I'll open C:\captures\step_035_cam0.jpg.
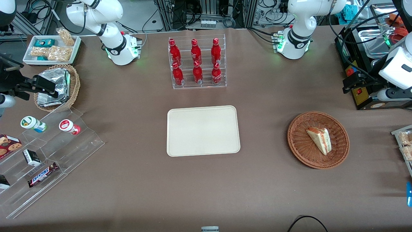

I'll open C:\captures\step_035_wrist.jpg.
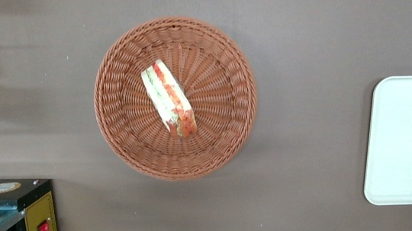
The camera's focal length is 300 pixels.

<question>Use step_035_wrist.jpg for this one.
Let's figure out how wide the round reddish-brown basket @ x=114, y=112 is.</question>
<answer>29.3 cm</answer>
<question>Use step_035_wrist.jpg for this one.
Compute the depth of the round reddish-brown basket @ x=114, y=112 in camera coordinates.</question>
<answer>56.5 cm</answer>
